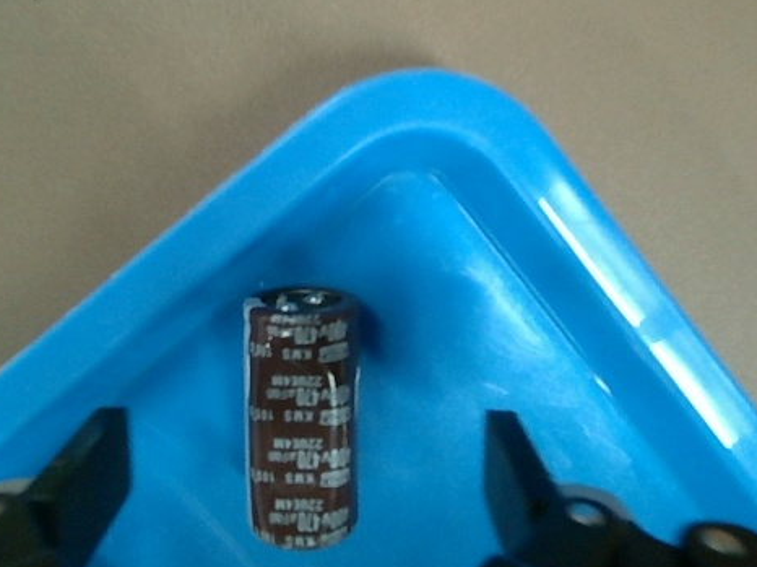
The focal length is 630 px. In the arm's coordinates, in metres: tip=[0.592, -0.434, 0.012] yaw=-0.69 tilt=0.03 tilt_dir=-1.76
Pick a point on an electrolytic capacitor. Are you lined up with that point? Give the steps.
Electrolytic capacitor: pixel (304, 421)
Where the gripper would land: (306, 446)
Gap right in the image ≈ 0.000 m
Gap up in the image ≈ 0.011 m
Image right, in the arm's axes = (cos(yaw), sin(yaw)) = (cos(-0.69), sin(-0.69)) = (0.771, -0.637)
Image up, in the arm's axes = (-sin(yaw), cos(yaw)) = (0.637, 0.771)
Move = gap right × image right + gap up × image up = 0.000 × (0.771, -0.637) + 0.011 × (0.637, 0.771) = (0.007, 0.008) m
Goal = tip + move = (0.592, -0.434) + (0.007, 0.008) = (0.599, -0.426) m
Length of the move = √(0.007² + 0.008²) = 0.011 m
Lined up (within 0.02 m)? 0.011 < 0.02, so yes
